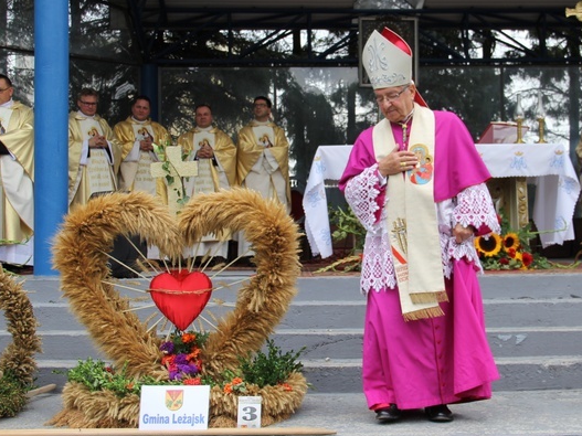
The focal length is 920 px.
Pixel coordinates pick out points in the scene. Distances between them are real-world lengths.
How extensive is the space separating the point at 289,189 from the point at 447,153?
6.85m

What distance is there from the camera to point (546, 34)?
43.6 feet

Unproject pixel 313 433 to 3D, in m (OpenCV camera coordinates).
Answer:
(0.10, 1.01, 4.32)

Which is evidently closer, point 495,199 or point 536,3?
point 495,199

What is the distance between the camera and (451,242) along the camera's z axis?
15.7 ft

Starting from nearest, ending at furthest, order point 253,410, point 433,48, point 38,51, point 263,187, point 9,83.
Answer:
point 253,410, point 38,51, point 9,83, point 263,187, point 433,48

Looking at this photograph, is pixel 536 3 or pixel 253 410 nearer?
pixel 253 410

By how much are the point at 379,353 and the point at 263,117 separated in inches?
272

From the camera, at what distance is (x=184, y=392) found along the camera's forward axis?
4.50 meters

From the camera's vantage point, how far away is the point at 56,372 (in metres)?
5.53

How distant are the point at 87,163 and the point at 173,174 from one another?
3.37 m

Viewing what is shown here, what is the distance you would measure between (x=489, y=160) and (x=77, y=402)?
16.1 feet

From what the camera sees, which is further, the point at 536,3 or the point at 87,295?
the point at 536,3

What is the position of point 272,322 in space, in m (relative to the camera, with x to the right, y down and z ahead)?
(-0.10, 0.55, 4.85)

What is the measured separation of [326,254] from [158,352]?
320cm

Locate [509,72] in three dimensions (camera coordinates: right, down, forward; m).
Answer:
(3.27, -2.18, 13.58)

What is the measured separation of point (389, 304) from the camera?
4.72 metres

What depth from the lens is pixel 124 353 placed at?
4.75 meters

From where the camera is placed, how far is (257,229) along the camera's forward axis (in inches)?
187

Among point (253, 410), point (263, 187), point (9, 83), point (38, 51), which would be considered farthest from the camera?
point (263, 187)

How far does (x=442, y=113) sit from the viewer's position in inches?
194

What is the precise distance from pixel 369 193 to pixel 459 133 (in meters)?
0.57

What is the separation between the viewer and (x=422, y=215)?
4.71m
